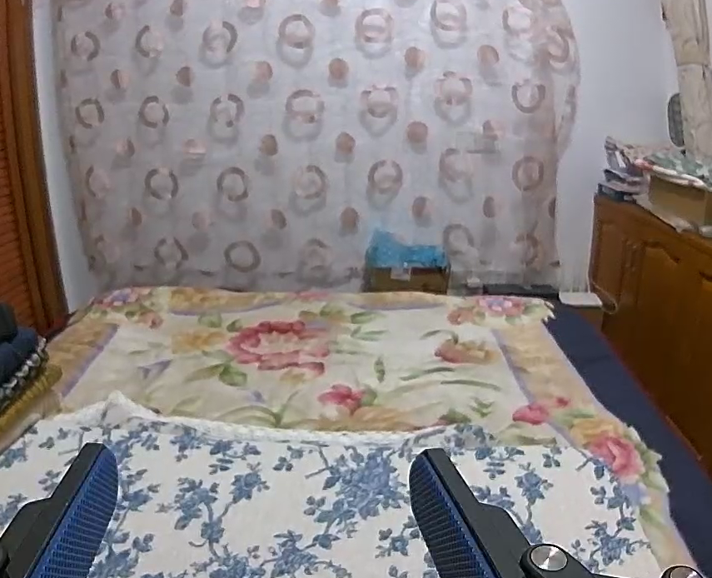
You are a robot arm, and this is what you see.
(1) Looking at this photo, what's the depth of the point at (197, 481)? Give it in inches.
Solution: Roughly 14.6 inches.
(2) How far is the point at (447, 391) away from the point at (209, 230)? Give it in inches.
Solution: Roughly 57.3 inches.
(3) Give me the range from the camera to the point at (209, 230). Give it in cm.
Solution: Roughly 213.5 centimeters.
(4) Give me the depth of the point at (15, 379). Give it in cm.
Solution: Roughly 39.2 centimeters.
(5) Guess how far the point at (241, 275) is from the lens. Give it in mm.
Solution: Roughly 2197 millimeters.
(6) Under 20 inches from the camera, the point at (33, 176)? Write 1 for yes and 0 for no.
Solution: 0
